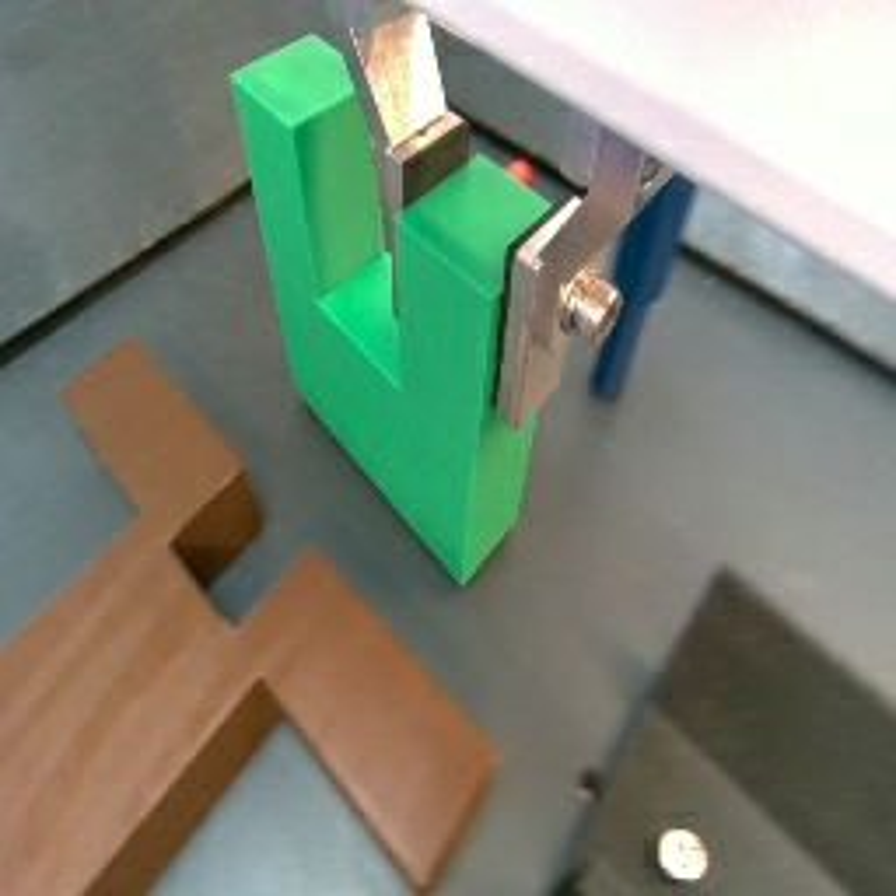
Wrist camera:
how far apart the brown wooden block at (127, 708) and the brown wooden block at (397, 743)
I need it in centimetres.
Around 7.3 centimeters, point to point.
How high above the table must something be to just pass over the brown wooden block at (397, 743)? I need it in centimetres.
Its top is 3.0 centimeters up.
